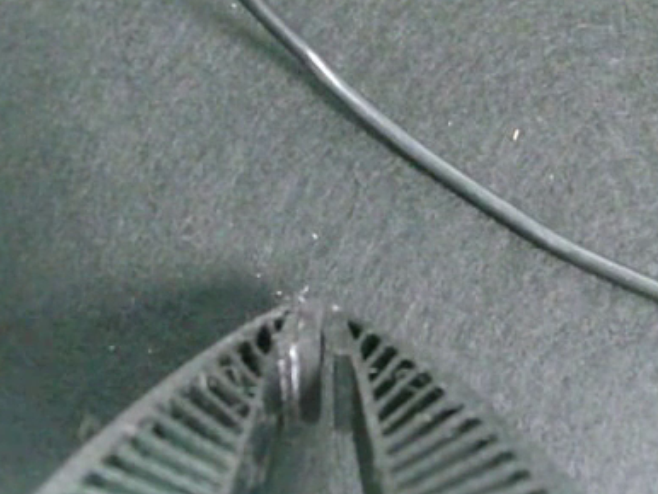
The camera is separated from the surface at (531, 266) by seven inches.
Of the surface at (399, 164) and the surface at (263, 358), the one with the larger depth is the surface at (399, 164).
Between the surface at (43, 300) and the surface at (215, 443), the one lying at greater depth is the surface at (43, 300).
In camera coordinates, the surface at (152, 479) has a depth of four inches.
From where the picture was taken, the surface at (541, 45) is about seven inches away.
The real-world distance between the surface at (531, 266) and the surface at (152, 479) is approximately four inches.
